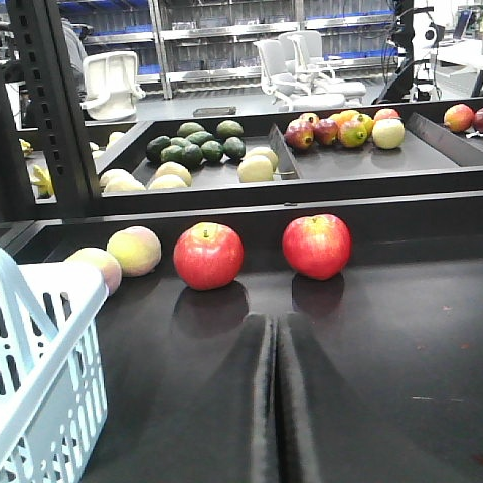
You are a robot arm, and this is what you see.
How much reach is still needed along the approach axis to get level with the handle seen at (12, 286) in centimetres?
approx. 17 cm
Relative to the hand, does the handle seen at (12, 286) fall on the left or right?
left
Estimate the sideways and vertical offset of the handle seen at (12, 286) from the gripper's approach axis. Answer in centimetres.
16 cm left; 7 cm down
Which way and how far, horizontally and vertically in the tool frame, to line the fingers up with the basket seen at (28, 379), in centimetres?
15 cm left; 13 cm down
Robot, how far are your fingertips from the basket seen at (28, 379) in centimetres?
approx. 26 cm
